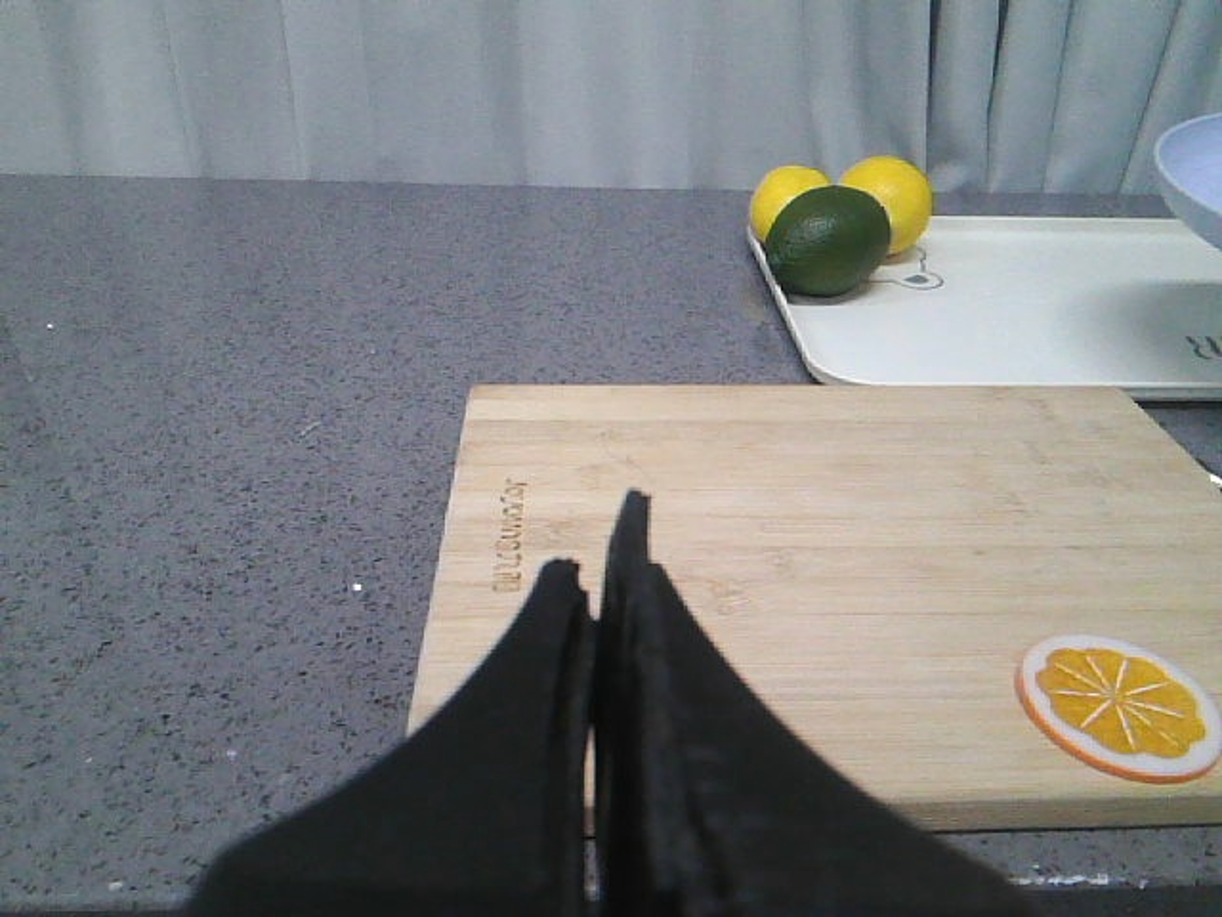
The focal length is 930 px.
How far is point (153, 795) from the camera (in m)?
0.277
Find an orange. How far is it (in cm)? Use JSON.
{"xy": [1127, 711], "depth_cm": 29.0}
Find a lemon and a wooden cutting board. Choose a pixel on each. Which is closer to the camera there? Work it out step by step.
Lemon: pixel (892, 180), depth ≈ 62.8 cm
Wooden cutting board: pixel (871, 545), depth ≈ 36.0 cm
Depths: 36.0 < 62.8
Closer: wooden cutting board
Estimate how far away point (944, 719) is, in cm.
28.9
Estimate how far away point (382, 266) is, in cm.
63.6
